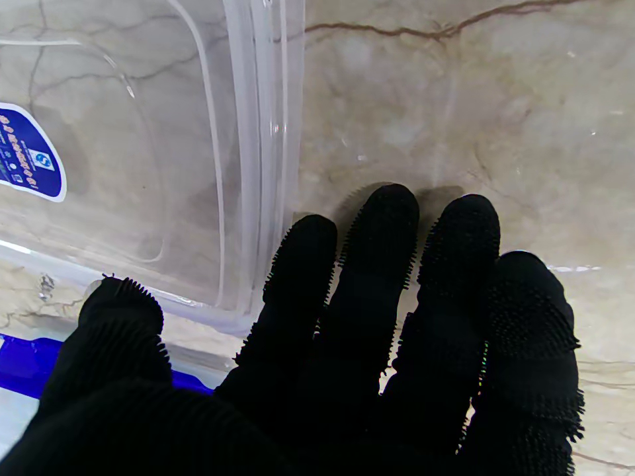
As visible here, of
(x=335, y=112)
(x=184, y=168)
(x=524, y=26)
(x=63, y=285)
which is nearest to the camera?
(x=524, y=26)

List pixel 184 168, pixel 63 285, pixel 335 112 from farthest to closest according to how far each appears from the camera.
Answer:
pixel 63 285, pixel 184 168, pixel 335 112

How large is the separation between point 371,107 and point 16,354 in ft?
0.782

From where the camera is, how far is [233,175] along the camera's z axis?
0.120 m

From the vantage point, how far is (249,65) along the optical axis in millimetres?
97

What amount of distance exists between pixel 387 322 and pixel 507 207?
46 millimetres

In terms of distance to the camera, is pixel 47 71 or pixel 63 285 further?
pixel 63 285

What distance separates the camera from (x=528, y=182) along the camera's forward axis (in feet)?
0.316

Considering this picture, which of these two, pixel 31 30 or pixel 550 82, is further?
pixel 31 30

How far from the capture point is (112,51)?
0.105 m

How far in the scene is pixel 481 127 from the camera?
9.1cm

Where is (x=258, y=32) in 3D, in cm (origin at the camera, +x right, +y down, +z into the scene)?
(-1.5, -5.1, 9.1)

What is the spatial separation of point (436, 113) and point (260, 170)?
0.054m

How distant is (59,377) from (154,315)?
0.027 metres

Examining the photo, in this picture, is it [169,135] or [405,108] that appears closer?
[405,108]

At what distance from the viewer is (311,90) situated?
97 mm

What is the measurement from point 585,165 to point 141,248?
0.524ft

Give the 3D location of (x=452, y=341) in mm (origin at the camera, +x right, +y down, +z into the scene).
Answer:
(37, 28, 98)

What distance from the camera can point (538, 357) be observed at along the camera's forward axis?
0.086 metres

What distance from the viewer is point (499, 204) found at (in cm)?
10.3

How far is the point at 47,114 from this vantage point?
0.125 m

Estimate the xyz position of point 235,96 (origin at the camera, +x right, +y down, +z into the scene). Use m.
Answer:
(-0.023, -0.040, 0.104)

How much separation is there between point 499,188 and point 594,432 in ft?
0.425
